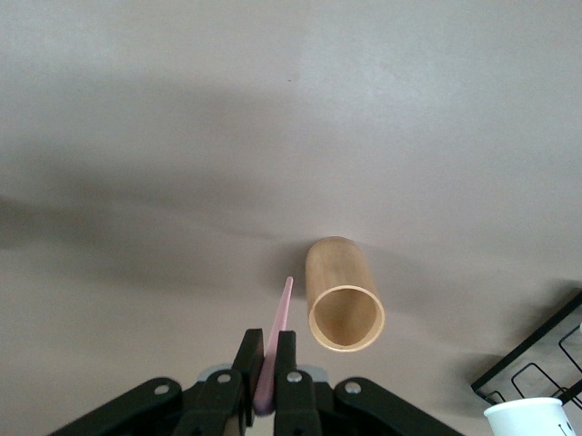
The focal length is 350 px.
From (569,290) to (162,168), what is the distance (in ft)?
1.86

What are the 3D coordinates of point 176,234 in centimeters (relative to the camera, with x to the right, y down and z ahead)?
(-15.4, 2.0, 46.6)

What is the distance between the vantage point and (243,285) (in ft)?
1.61

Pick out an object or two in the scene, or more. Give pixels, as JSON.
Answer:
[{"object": "chopstick", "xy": [275, 338]}]

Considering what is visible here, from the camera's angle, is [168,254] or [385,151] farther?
[168,254]

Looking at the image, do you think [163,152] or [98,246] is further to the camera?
[98,246]

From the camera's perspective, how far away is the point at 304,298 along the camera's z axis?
49.7 cm

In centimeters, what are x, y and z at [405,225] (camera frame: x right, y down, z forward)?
(14.4, 0.8, 45.3)

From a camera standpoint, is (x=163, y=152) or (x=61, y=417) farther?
(x=61, y=417)

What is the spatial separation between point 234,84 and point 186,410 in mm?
365

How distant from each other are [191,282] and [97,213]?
152mm

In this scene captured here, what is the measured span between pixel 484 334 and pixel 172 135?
0.51 meters

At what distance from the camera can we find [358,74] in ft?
1.28

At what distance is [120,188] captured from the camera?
1.460 ft

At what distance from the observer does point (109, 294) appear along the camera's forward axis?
0.50 metres

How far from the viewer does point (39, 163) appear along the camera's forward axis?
43.5 centimetres

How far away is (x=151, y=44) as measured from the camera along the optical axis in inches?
15.12

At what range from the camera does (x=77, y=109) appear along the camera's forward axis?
41.1cm
